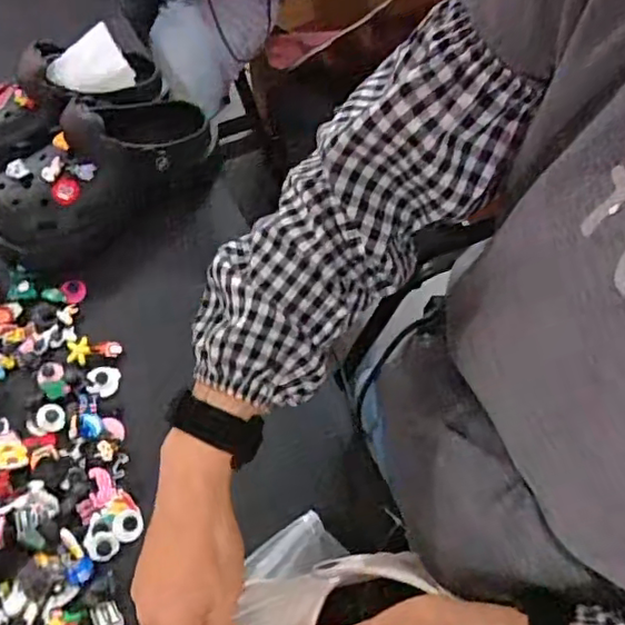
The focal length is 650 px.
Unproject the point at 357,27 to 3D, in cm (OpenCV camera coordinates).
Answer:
(8.5, -54.1, 121.1)

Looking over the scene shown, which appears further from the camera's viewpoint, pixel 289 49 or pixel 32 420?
pixel 289 49

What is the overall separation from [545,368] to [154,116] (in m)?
0.474

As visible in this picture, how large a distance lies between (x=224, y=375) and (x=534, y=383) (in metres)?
0.177

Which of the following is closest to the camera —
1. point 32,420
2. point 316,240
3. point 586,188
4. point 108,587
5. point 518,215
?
point 586,188

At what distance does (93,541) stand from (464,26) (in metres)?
0.444

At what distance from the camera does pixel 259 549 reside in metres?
0.523

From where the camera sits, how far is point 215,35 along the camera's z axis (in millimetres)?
1138

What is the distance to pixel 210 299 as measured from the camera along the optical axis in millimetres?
438

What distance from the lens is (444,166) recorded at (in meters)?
0.320

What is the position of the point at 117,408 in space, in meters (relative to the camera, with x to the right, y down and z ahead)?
(-0.175, 0.086, 0.577)

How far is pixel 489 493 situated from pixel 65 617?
0.325 m

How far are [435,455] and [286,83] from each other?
3.188 feet

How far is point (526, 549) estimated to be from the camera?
39.4 cm

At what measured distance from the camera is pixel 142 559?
40.5 cm

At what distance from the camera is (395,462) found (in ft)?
1.615

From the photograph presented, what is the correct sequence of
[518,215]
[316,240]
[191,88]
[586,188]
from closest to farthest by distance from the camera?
[586,188] → [518,215] → [316,240] → [191,88]

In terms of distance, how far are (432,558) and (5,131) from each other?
552 mm

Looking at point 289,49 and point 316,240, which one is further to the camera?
point 289,49

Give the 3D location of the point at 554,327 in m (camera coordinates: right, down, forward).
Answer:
(0.110, 0.007, 0.301)

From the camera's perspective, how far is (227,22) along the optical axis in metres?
1.131

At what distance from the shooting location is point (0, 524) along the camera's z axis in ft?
1.651

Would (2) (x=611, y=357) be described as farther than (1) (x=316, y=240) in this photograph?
No
